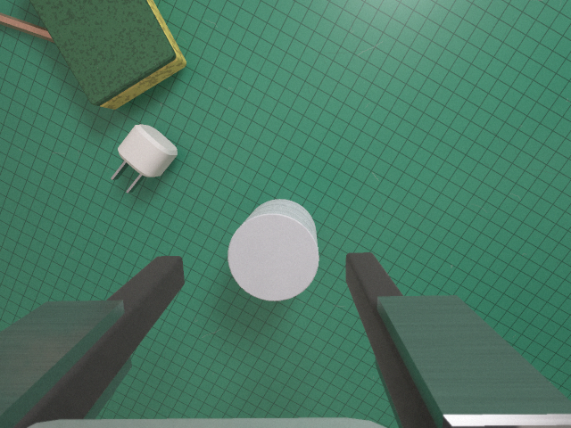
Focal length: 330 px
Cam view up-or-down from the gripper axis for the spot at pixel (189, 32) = up
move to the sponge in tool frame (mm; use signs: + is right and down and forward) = [-93, -107, 72]
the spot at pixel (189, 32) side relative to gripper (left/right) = left
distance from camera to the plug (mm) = 202
